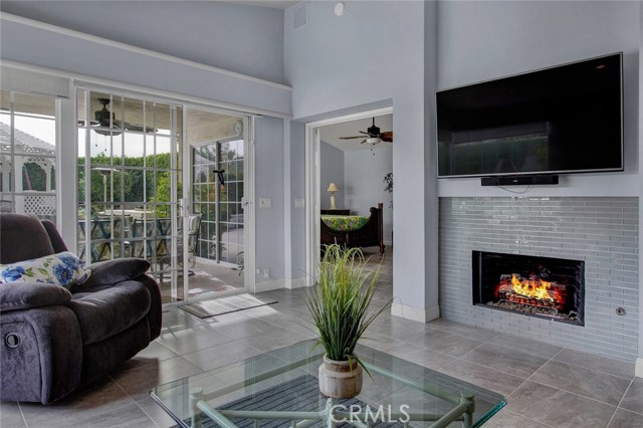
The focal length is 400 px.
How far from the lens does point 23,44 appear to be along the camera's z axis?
3.10m

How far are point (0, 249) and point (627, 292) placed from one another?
422 cm

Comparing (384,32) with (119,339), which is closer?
(119,339)

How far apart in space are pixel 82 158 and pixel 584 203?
13.6ft

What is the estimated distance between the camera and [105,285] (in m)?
2.88

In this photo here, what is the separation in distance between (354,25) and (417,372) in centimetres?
365

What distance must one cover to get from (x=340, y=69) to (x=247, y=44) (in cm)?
120

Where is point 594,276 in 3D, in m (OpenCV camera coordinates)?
(2.01, 0.46, 2.98)

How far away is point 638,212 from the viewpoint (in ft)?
8.93

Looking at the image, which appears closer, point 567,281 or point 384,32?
point 567,281

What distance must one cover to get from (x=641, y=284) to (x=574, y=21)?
1.93 metres

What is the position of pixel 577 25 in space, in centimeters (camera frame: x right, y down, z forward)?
(189, -139, 298)

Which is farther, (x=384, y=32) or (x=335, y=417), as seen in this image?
(x=384, y=32)

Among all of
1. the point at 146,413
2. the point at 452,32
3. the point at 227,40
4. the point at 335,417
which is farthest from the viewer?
the point at 227,40

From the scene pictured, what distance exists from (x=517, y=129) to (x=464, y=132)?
441mm

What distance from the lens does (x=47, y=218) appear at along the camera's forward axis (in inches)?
134

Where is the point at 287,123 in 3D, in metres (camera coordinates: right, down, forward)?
(-0.42, -1.14, 5.07)

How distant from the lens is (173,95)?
4008 millimetres

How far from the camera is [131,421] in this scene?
2.04 meters

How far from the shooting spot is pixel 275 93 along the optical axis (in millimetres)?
4863

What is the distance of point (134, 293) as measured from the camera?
8.90 feet

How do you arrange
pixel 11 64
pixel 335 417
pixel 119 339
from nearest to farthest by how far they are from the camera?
1. pixel 335 417
2. pixel 119 339
3. pixel 11 64

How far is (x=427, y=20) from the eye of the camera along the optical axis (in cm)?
366
